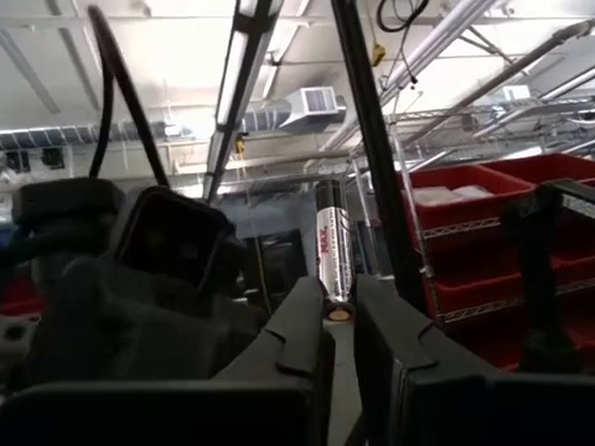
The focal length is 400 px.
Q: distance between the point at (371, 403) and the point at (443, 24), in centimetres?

340.2 cm

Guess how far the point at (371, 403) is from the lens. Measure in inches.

3.1 in

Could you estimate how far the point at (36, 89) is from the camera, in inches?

141.2 in

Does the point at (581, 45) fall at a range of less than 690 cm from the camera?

Yes

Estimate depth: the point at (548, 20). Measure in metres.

3.523 m

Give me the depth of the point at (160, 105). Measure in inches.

166.4 in

